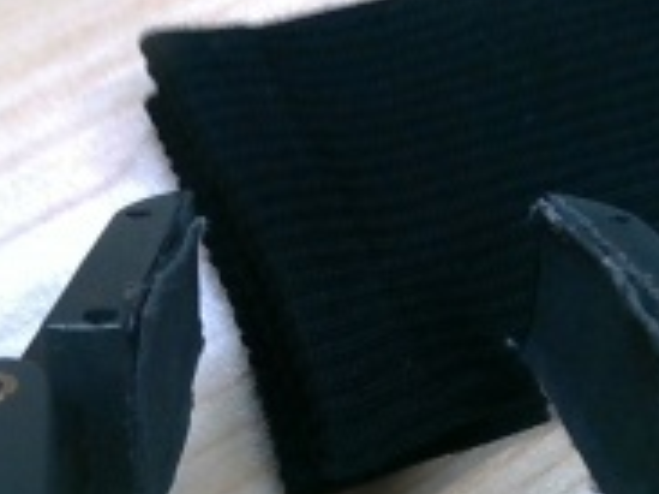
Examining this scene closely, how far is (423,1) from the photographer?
0.473ft

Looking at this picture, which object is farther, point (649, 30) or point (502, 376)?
point (649, 30)

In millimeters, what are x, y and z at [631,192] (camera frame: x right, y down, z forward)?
(47, -9, 124)

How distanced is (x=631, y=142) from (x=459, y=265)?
4.0 centimetres

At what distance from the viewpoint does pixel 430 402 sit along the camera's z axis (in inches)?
3.97

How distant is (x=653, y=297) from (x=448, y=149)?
0.177ft

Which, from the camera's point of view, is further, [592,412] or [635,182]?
[635,182]

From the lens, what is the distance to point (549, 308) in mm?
96

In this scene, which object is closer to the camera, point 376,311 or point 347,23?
point 376,311

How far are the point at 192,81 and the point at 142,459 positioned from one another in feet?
0.22

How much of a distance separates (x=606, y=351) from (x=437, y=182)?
4.5 centimetres

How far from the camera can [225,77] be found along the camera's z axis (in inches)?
4.89

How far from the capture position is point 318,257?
0.357 ft

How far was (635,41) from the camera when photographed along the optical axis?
14.2cm

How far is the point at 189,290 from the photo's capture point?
0.09 meters

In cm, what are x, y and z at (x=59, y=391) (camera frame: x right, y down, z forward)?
(-2.5, 1.3, 7.1)

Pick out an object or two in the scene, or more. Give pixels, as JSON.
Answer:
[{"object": "sock", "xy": [534, 192]}]

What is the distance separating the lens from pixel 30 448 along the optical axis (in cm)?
6.1
